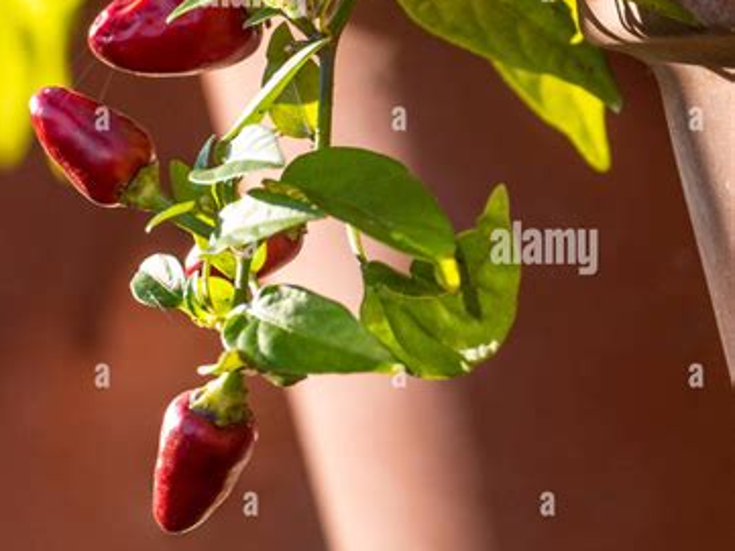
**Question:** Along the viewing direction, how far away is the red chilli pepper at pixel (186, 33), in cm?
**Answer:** Close to 44.5 centimeters.

